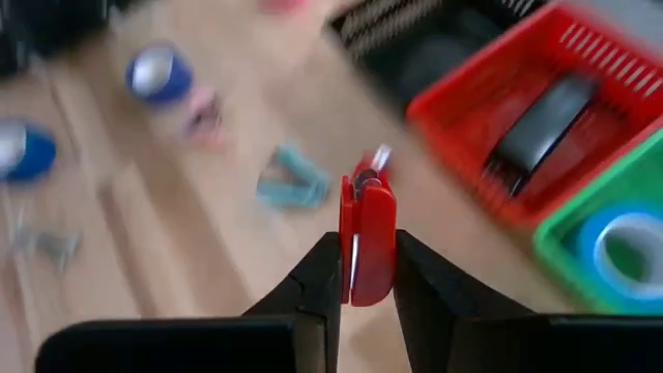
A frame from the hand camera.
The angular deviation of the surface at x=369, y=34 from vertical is 10°.
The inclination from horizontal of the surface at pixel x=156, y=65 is 11°.
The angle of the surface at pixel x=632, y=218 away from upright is 76°.
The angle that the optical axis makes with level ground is 65°.
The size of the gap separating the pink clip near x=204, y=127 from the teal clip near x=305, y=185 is 5.7 cm.
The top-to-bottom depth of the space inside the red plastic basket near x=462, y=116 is 5.4 cm.
